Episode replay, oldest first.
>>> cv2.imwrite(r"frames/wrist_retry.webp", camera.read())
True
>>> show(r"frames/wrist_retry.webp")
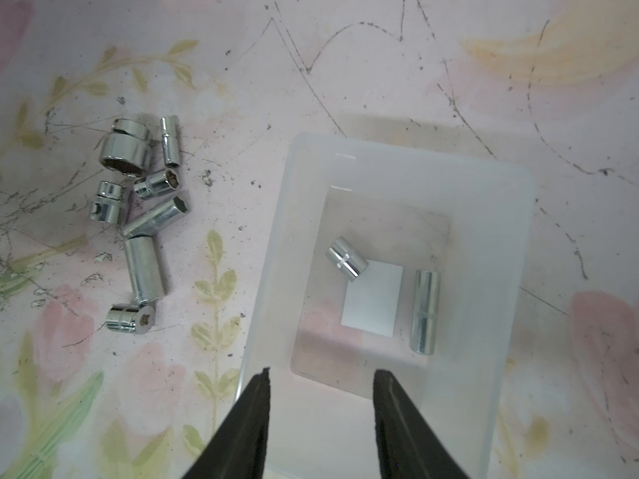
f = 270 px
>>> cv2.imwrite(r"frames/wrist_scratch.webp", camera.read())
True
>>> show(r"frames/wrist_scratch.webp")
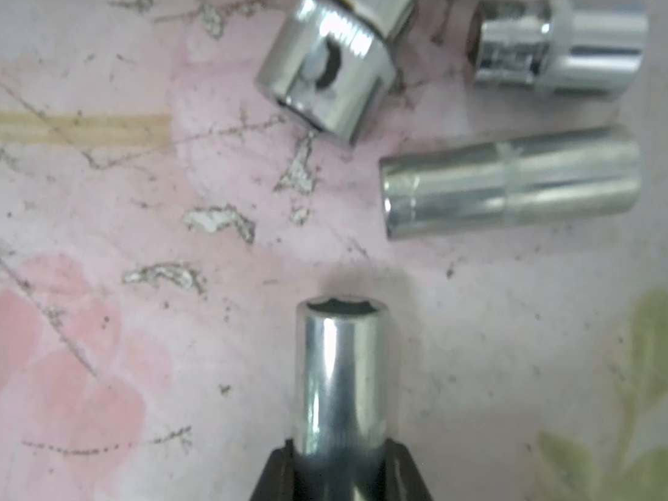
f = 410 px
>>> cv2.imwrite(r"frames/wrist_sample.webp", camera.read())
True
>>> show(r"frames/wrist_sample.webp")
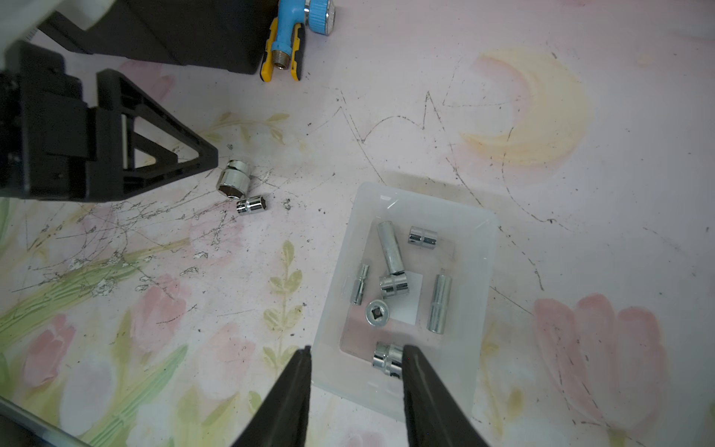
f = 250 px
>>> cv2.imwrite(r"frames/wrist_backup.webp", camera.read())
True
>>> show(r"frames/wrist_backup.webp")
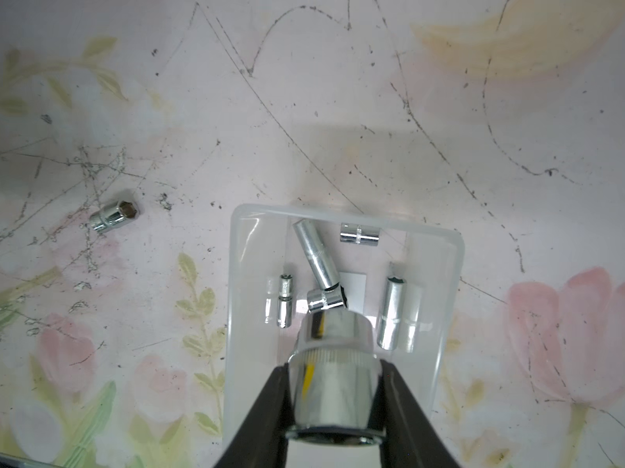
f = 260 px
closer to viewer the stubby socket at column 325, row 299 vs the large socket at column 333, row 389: The large socket
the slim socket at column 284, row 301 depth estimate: 202 millimetres
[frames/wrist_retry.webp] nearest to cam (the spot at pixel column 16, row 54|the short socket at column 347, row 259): The short socket at column 347, row 259
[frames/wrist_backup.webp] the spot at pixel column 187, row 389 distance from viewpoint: 246 millimetres
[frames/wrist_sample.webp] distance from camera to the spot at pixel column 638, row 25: 300 millimetres
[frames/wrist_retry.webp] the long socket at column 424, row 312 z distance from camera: 170 millimetres
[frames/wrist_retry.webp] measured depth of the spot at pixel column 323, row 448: 188 millimetres
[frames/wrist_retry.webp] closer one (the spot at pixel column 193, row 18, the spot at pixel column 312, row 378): The spot at pixel column 312, row 378
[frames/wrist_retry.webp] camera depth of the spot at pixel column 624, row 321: 165 millimetres
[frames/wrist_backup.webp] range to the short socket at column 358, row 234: 184 millimetres
